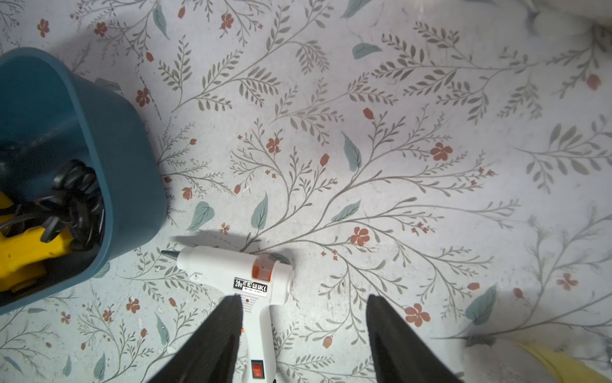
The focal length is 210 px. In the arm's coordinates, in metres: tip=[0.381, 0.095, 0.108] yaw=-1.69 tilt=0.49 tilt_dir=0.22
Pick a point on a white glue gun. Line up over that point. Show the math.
White glue gun: at (249, 275)
Spot straight below the gripper: (323, 248)
Offset right in the picture ≈ -0.060 m
Offset up in the picture ≈ -0.019 m
Picture right, in the arm's axes = (cos(yaw), sin(yaw)) = (cos(-1.69), sin(-1.69)) = (-0.119, -0.993)
Picture up, in the arm's axes = (-sin(yaw), cos(yaw)) = (0.993, -0.119)
Move = offset right × picture right + offset up × picture up = -0.060 × (-0.119, -0.993) + (-0.019) × (0.993, -0.119) = (-0.012, 0.062) m
Target = tip + move = (0.381, 0.095) + (-0.012, 0.062) = (0.369, 0.157) m
Length of the move = √((-0.012)² + 0.062²) = 0.063 m
Lined up to begin with (within 0.02 m)? 0.063 ≥ 0.02, so no
